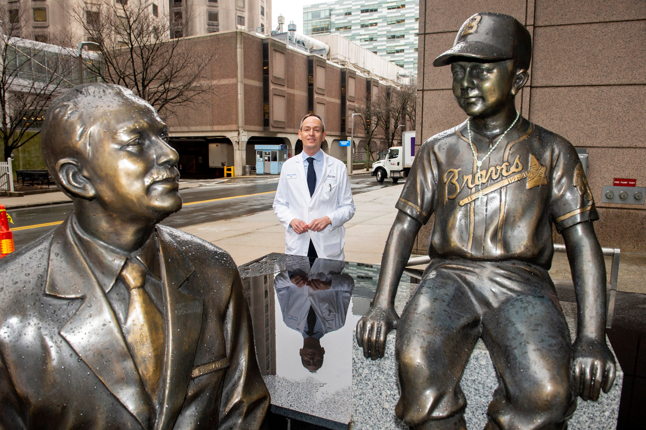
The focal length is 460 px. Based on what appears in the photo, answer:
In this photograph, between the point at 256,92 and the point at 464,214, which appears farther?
the point at 256,92

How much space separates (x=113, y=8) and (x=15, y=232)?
15269mm

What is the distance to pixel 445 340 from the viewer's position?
1657mm

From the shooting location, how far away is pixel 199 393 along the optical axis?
1.12m

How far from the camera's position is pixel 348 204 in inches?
179

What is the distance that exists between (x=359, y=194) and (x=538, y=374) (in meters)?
16.9

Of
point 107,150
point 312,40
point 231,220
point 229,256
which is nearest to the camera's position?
point 107,150

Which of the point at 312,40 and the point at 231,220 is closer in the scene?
the point at 231,220

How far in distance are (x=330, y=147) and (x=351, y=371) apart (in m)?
42.9

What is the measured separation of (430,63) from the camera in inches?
261

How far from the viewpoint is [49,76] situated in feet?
75.5

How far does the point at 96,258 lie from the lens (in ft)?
3.44

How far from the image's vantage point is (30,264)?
1.02m

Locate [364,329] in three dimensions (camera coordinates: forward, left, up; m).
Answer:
(1.91, -0.17, -0.48)

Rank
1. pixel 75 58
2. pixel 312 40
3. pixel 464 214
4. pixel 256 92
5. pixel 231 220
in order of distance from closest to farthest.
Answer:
pixel 464 214
pixel 231 220
pixel 75 58
pixel 256 92
pixel 312 40

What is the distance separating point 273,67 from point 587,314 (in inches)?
1388

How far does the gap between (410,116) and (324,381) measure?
45073 millimetres

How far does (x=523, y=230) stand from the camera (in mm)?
1916

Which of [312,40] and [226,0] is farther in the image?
[226,0]

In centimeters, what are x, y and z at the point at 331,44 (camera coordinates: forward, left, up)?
(5706, -111, 2124)

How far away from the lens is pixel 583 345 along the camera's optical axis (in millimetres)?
1674

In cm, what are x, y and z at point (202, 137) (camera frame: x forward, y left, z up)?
(3562, 940, 606)

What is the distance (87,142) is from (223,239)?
7.78m
